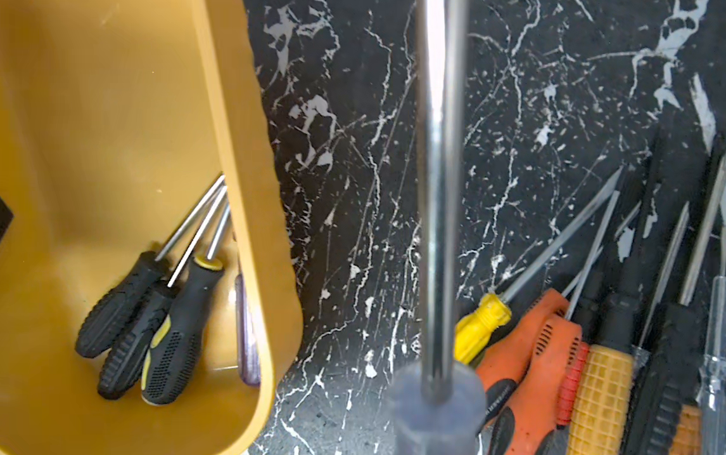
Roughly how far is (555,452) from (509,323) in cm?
6.7

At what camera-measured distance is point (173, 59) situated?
0.857 feet

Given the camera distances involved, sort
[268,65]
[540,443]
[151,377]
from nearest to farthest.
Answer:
[540,443], [151,377], [268,65]

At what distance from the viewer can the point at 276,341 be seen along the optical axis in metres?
0.199

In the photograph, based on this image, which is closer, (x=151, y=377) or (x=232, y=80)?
(x=232, y=80)

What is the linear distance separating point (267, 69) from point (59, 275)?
164 millimetres

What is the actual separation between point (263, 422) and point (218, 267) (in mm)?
100

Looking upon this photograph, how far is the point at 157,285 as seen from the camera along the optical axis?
0.879 feet

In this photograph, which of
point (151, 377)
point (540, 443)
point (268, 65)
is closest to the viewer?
point (540, 443)

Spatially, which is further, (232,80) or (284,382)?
(284,382)

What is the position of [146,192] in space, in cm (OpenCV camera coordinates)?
(-12.1, -1.8, 27.5)

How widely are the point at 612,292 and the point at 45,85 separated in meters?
0.312

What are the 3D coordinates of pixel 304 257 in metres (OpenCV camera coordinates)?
(-0.033, 0.017, 0.264)

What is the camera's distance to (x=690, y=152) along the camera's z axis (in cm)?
19.0

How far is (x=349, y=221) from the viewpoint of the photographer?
256 millimetres

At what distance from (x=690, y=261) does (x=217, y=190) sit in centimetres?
25.7

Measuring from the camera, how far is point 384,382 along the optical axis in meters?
0.239

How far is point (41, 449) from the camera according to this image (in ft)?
0.790

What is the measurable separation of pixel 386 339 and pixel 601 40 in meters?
0.191

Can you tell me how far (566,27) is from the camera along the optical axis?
0.719 feet

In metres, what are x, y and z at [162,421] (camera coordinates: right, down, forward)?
(-0.107, 0.099, 0.251)

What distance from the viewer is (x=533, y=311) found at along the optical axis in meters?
0.198

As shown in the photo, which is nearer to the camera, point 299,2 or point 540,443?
point 540,443
